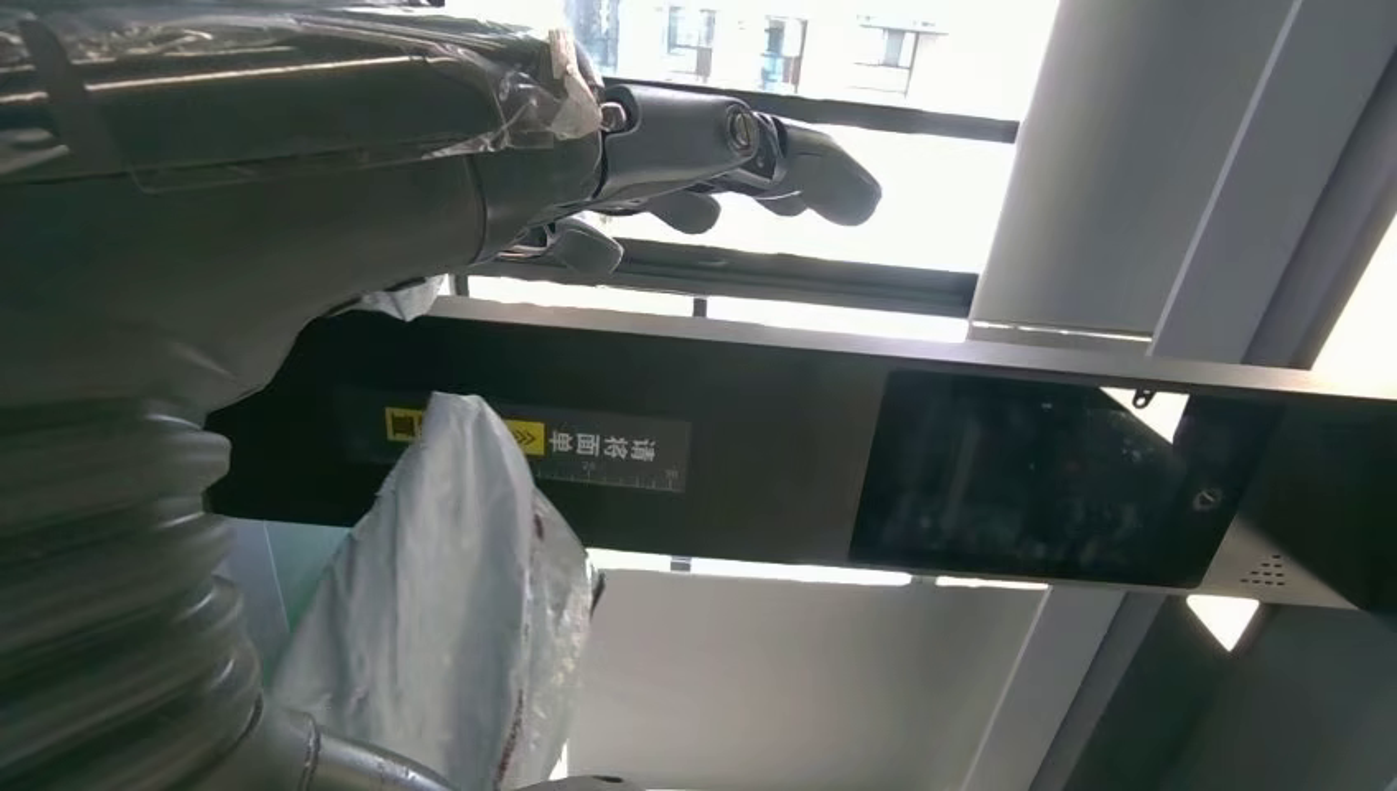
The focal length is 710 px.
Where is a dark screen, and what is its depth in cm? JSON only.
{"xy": [1022, 480], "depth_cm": 42.9}
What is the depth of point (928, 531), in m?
0.443
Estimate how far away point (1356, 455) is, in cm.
42.0
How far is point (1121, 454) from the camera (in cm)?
42.2
